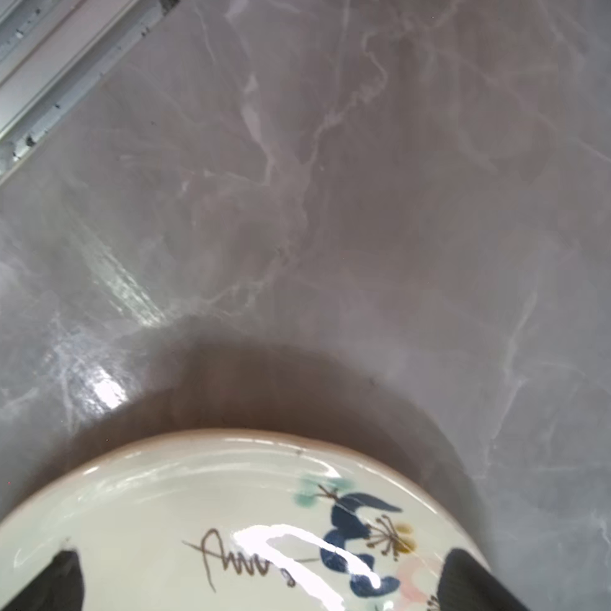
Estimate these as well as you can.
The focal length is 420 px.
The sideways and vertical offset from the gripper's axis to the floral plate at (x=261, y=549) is 0.2 centimeters left and 3.8 centimeters down.
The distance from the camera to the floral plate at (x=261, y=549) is 14.3 centimeters.
